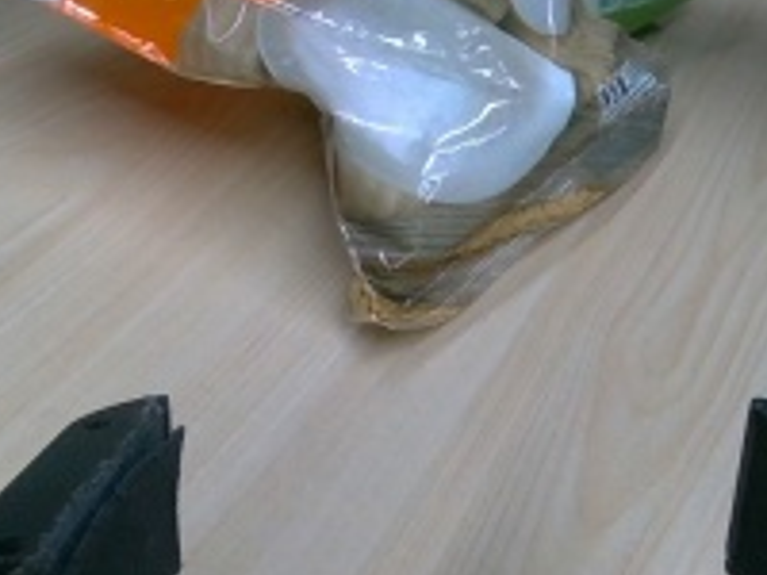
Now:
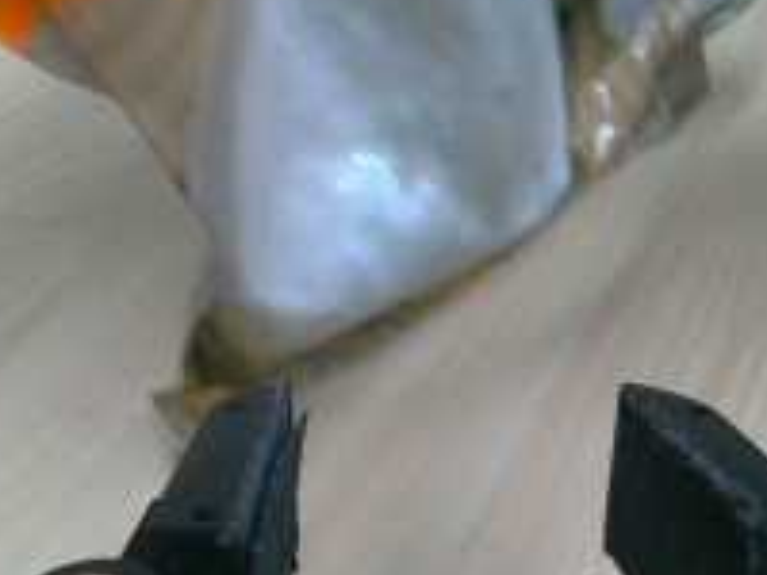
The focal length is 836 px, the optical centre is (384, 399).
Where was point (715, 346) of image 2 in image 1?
[696, 267]
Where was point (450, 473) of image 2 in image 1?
[446, 364]
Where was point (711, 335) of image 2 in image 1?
[693, 255]
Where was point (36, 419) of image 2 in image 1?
[60, 313]
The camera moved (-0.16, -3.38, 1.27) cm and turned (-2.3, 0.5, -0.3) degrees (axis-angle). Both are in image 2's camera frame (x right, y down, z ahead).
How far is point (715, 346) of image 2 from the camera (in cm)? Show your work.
Same point in image 1: (696, 267)
Lens distortion: small
Corrected for the turn = (696, 267) rotated by (2.3, -0.5, 0.3) degrees = (691, 234)
Disparity in y = 234 - 346 = -112 px
Pixels from centre = 234 - 399 = -165 px
Depth = (focal length × move down - pixels from centre × move ahead) / disparity = (836 × (-3.38) - (-165) × 1.27) / (-112) = (-2825.68 - (-209.55)) / (-112) = -2616.13 / (-112) = 23.4 cm
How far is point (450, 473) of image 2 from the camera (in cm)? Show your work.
Same point in image 1: (446, 364)
Lens distortion: small
Corrected for the turn = (446, 364) rotated by (2.3, -0.5, 0.3) degrees = (439, 331)
Disparity in y = 331 - 473 = -142 px
Pixels from centre = 331 - 399 = -68 px
Depth = (focal length × move down - pixels from centre × move ahead) / disparity = (836 × (-3.38) - (-68) × 1.27) / (-142) = (-2825.68 - (-86.36)) / (-142) = -2739.32 / (-142) = 19.3 cm
